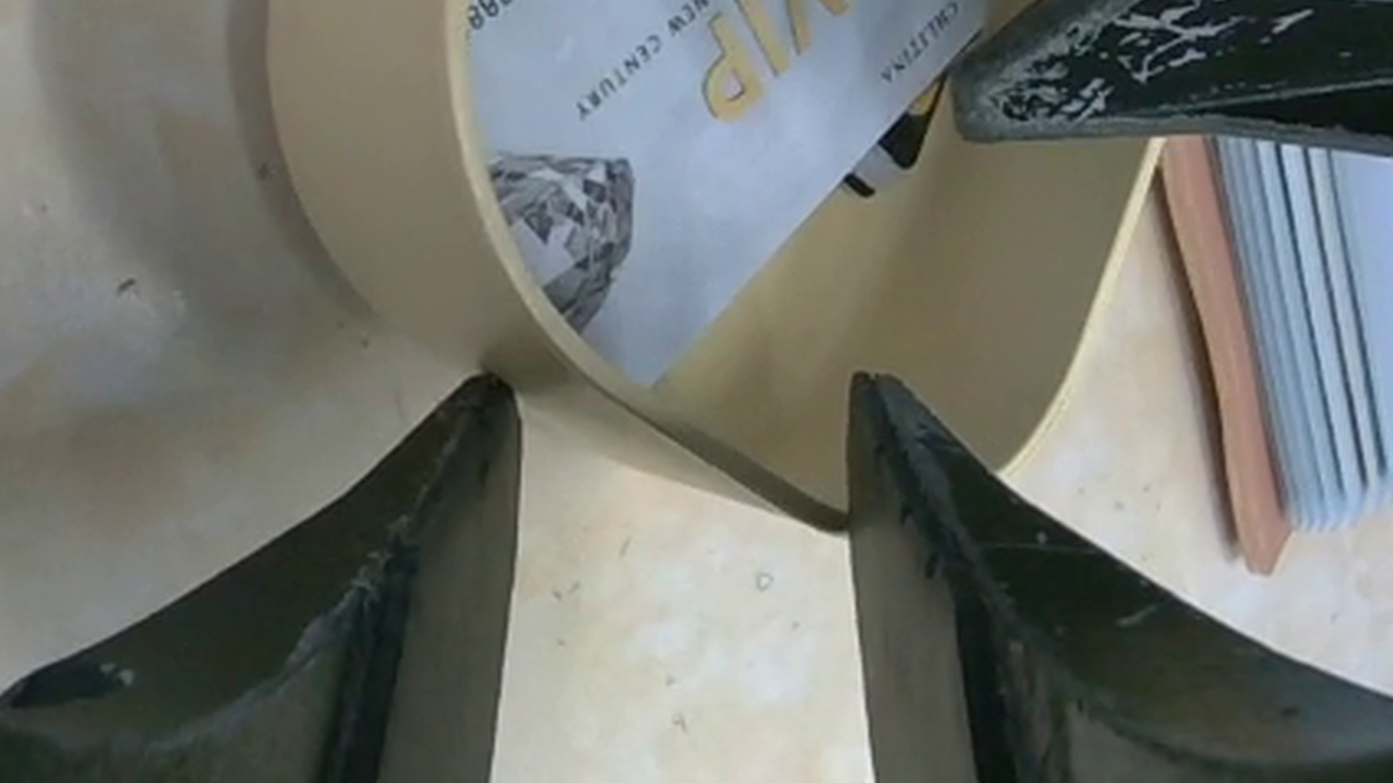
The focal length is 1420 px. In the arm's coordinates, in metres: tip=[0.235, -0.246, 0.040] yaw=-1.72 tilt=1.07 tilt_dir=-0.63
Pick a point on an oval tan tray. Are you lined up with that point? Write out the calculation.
Oval tan tray: at (939, 276)
Going straight down, the gripper lands at: (678, 410)
Error right in the picture ≈ 0.053 m
Error up in the picture ≈ 0.014 m
Picture right, in the arm's axes = (cos(yaw), sin(yaw)) = (cos(-1.72), sin(-1.72)) = (-0.149, -0.989)
Picture up, in the arm's axes = (-sin(yaw), cos(yaw)) = (0.989, -0.149)
Move = error right × picture right + error up × picture up = 0.053 × (-0.149, -0.989) + 0.014 × (0.989, -0.149) = (0.006, -0.055) m
Target = tip + move = (0.235, -0.246) + (0.006, -0.055) = (0.241, -0.301) m
Distance to move = √(0.006² + (-0.055)²) = 0.055 m
Lined up (within 0.02 m)? 0.055 ≥ 0.02, so no
